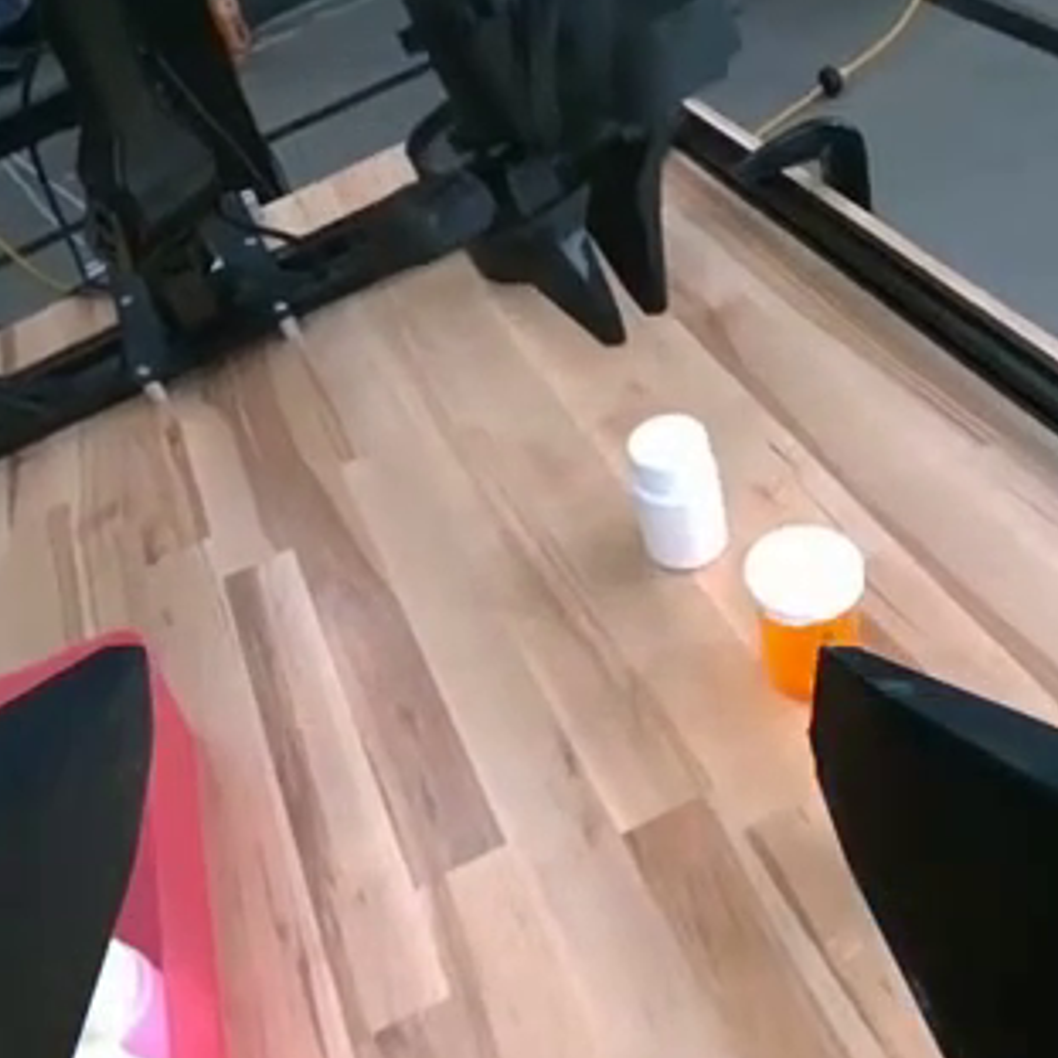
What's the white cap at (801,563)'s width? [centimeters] 4 cm
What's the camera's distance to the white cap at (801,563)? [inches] 17 in
